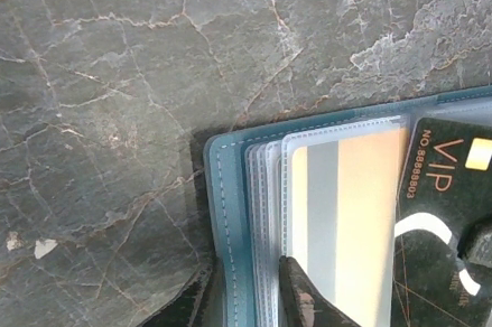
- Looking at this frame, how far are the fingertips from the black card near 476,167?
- approx 9.1cm
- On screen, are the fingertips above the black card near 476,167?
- no
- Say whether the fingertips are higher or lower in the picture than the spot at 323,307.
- higher
